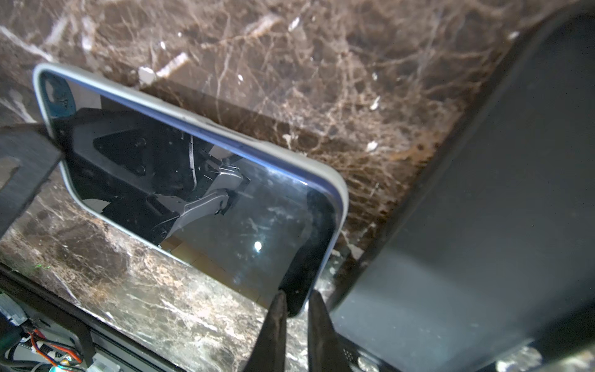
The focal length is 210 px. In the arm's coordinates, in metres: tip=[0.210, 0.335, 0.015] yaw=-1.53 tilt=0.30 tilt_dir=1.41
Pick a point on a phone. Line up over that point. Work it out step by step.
Phone: at (230, 202)
Where the gripper would land: (295, 301)
Gap right in the image ~ -0.027 m
Gap up in the image ~ 0.043 m
Image right, in the arm's axes = (cos(yaw), sin(yaw)) = (cos(-1.53), sin(-1.53)) = (0.041, -0.999)
Image up, in the arm's axes = (-sin(yaw), cos(yaw)) = (0.999, 0.041)
Move = gap right * image right + gap up * image up = -0.027 * (0.041, -0.999) + 0.043 * (0.999, 0.041) = (0.042, 0.029) m
Goal = tip + move = (0.210, 0.335) + (0.042, 0.029) = (0.252, 0.364) m
Distance to move = sqrt(0.042**2 + 0.029**2) = 0.051 m
Lined up before the move (within 0.02 m)? 0.051 >= 0.02, so no
